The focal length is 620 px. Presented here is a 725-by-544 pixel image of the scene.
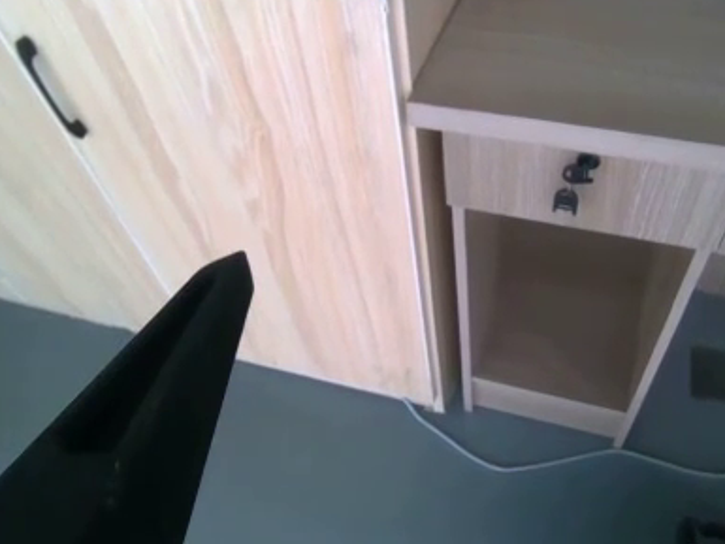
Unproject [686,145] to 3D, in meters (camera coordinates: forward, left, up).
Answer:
(0.519, -0.283, 0.110)

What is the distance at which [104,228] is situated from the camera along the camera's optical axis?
0.960 metres

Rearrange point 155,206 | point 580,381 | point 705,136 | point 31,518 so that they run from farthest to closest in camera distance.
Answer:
point 580,381 → point 155,206 → point 705,136 → point 31,518

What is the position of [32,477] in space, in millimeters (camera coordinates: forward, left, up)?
(82, 41, -26)

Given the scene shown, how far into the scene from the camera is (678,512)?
3.227 ft

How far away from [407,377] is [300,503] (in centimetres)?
30.5

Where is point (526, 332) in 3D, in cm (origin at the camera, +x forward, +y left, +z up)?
(108.2, -29.3, -10.8)

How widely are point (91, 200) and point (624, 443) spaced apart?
0.947 metres

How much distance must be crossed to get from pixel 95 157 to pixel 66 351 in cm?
66.8

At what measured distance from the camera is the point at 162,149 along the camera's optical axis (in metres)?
0.769

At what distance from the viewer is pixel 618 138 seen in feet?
1.762

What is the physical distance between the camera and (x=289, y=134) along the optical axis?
679 mm

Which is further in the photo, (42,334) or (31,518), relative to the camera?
(42,334)

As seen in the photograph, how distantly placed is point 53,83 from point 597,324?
88.4 centimetres

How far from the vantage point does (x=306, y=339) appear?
1.018 metres

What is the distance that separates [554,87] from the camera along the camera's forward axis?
582 mm

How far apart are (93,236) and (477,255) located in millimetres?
583

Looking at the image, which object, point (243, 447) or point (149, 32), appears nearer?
point (149, 32)

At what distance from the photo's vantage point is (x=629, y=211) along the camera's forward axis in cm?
61.6

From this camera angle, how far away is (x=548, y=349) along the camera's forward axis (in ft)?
3.459

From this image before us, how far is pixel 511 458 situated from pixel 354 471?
0.922 ft

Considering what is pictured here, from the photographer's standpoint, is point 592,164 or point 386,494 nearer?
point 592,164

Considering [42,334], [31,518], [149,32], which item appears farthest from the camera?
[42,334]
